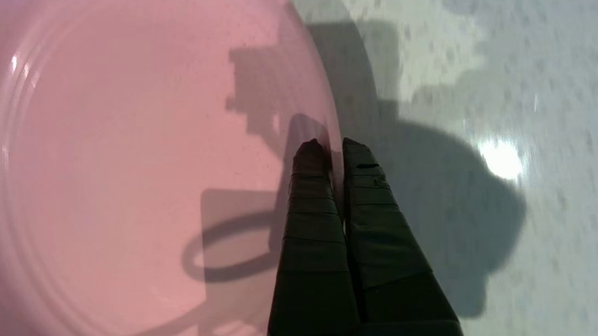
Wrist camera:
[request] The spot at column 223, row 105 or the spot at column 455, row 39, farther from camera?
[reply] The spot at column 223, row 105.
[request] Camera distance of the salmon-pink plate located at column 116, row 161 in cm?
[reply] 17.1 cm.
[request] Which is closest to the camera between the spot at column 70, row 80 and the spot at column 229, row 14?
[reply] The spot at column 229, row 14.
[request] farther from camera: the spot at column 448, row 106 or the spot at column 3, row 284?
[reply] The spot at column 3, row 284.
